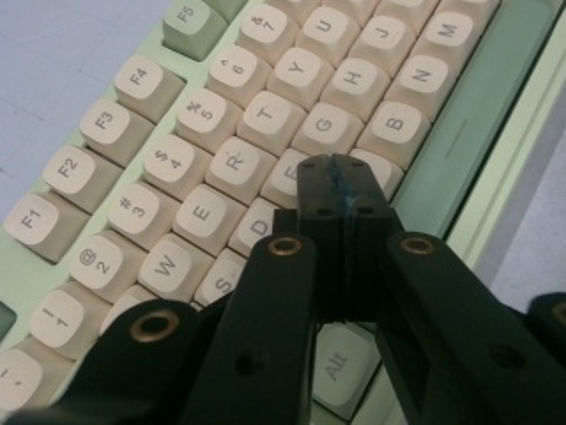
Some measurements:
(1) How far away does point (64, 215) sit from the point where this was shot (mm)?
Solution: 126
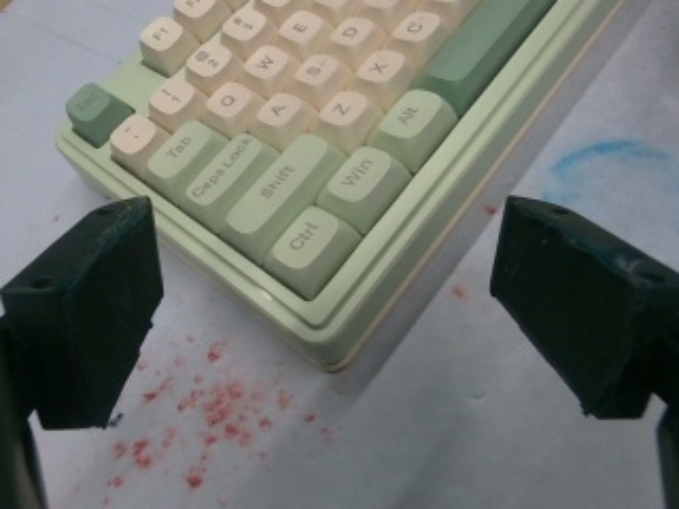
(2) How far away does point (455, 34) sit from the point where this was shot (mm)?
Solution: 146
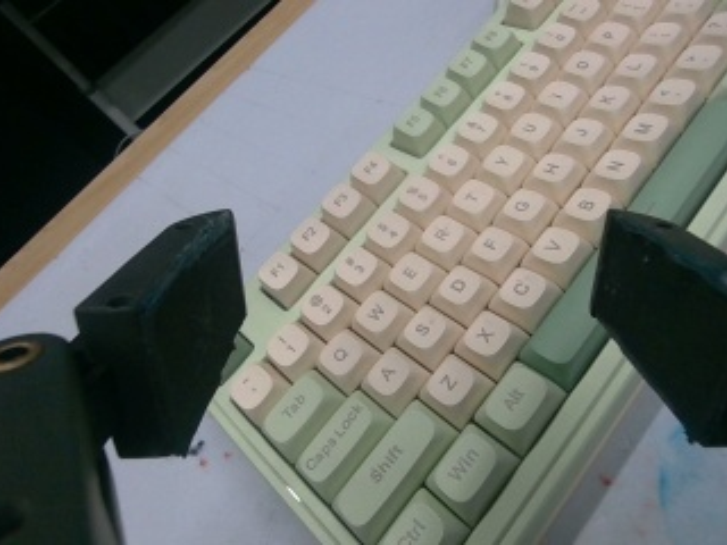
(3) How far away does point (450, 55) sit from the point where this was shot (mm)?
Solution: 290
